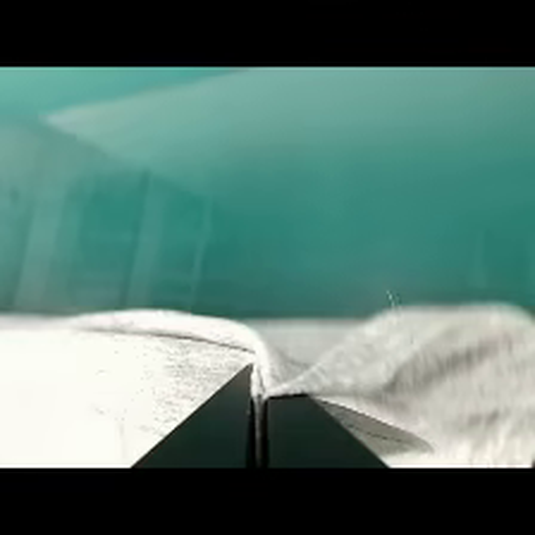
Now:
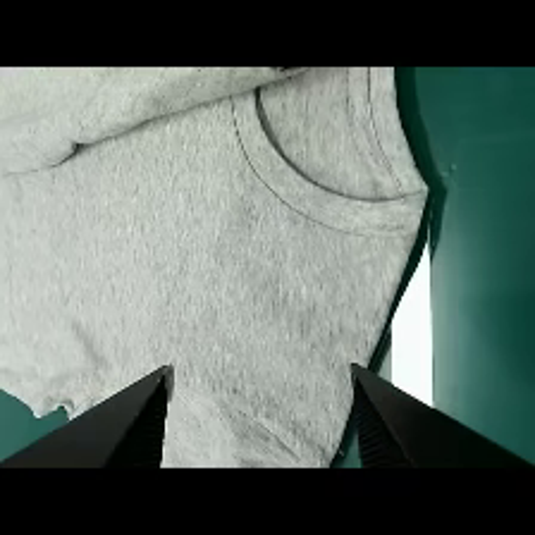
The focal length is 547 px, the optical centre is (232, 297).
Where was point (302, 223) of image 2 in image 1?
out of view
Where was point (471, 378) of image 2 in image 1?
out of view
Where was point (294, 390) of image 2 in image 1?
out of view
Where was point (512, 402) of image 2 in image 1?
out of view
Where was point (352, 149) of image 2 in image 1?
out of view
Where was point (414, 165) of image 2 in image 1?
out of view
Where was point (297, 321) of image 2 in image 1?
out of view
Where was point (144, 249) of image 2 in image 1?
out of view
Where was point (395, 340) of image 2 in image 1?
out of view
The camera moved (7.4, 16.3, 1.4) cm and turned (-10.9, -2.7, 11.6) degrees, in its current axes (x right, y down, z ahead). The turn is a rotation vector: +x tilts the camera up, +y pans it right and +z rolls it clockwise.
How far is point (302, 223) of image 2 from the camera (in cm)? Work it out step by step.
Match in image 1: out of view, so can't triangulate
Depth by eye ≈ 27.8 cm
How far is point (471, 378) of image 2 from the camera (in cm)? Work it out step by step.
Match in image 1: out of view, so can't triangulate
Depth by eye ≈ 24.1 cm
